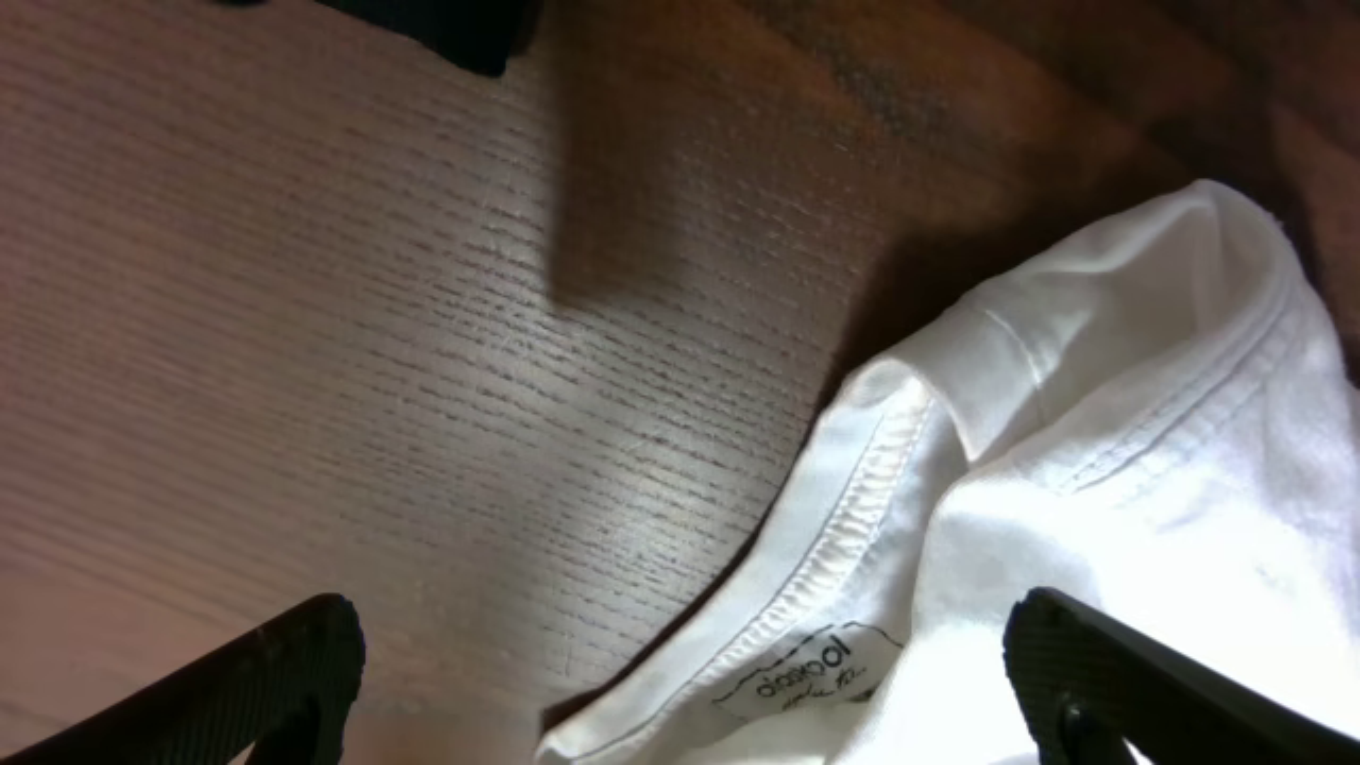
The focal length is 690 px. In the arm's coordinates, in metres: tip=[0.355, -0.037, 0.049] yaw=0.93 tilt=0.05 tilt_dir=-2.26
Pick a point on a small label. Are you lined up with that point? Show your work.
Small label: at (834, 668)
Where the gripper would land: (694, 418)
Gap right in the picture ≈ 0.037 m
Gap up in the picture ≈ -0.067 m
Picture right, in the arm's axes = (cos(yaw), sin(yaw)) = (cos(0.93), sin(0.93)) = (0.598, 0.802)
Picture up, in the arm's axes = (-sin(yaw), cos(yaw)) = (-0.802, 0.598)
Move = gap right · picture right + gap up · picture up = 0.037 · (0.598, 0.802) + (-0.067) · (-0.802, 0.598) = (0.076, -0.010) m
Target = tip + move = (0.355, -0.037) + (0.076, -0.010) = (0.431, -0.047) m
Distance to move = √(0.076² + (-0.010)²) = 0.077 m
Lined up (within 0.02 m)? 0.077 ≥ 0.02, so no
